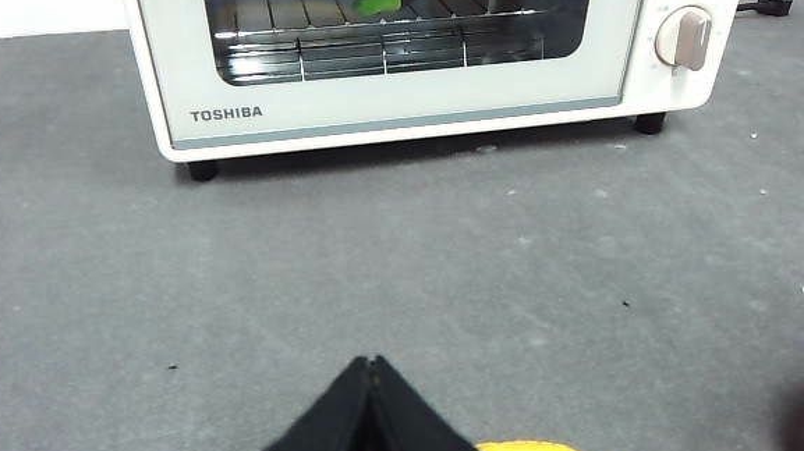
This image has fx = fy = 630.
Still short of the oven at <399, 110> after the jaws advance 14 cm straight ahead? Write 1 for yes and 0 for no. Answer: 1
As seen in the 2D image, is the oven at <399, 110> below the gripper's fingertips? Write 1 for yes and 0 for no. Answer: 0
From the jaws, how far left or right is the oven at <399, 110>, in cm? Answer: 2 cm right
